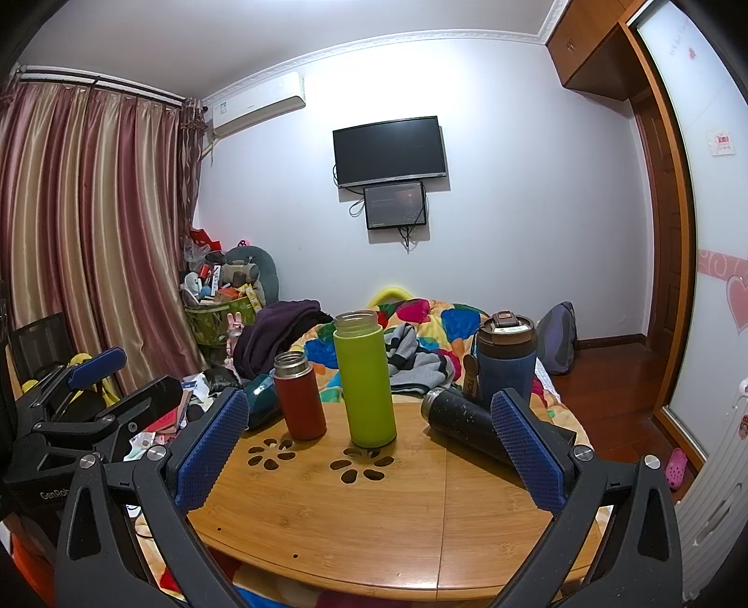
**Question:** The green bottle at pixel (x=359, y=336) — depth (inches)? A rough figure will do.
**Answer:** 13

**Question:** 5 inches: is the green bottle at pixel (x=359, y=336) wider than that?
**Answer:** No.

